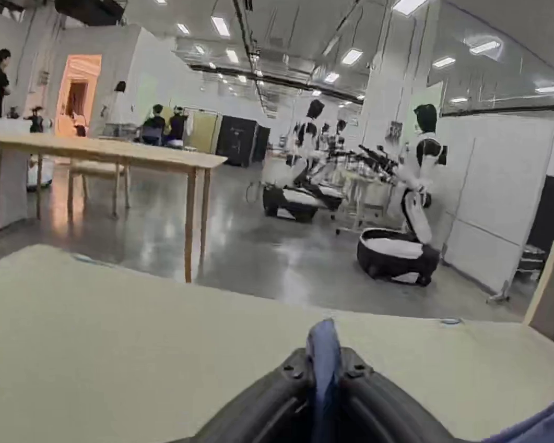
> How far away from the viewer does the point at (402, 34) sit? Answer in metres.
About 4.852 m from the camera.
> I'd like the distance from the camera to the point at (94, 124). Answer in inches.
226.0 in, roughly.
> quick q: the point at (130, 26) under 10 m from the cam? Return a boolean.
true
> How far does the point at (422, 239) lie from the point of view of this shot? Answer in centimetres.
234.0 cm.
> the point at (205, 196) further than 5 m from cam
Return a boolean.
false
